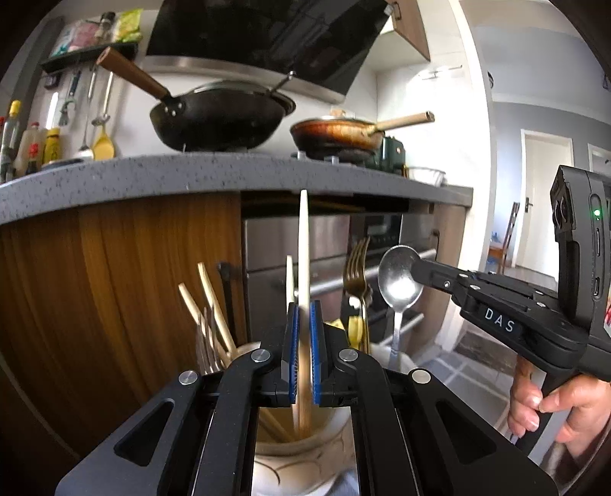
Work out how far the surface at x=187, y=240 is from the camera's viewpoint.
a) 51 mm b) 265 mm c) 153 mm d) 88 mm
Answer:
b
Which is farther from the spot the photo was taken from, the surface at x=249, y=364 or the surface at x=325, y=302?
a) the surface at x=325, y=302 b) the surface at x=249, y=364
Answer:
a
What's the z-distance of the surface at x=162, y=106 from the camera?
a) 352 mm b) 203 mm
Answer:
a
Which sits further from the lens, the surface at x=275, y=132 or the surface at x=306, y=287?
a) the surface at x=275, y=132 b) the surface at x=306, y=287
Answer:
a
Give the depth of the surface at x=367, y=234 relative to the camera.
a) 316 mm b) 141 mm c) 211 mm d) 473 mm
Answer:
d
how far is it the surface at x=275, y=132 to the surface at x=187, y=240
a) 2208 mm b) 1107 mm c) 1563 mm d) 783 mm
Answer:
d
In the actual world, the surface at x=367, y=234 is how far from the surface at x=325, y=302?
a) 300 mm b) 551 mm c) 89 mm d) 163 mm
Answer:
d
